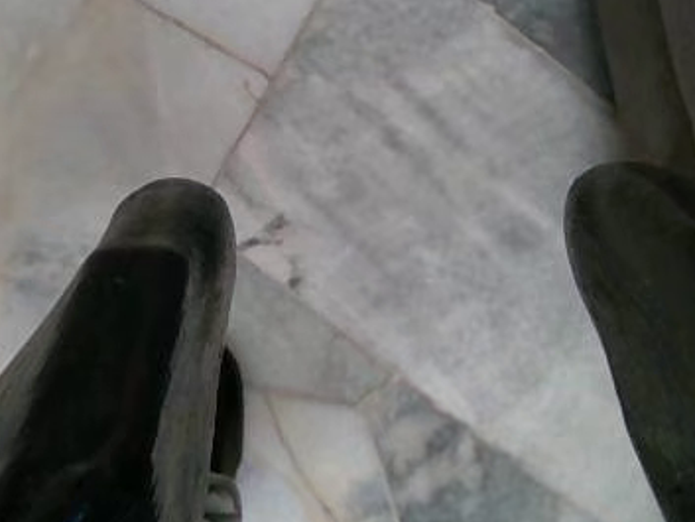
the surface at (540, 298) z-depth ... 68.0 cm
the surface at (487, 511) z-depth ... 68.5 cm
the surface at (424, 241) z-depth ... 66.4 cm
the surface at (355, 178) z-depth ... 65.4 cm
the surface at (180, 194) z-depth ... 9.2 cm
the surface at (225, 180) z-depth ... 64.1 cm
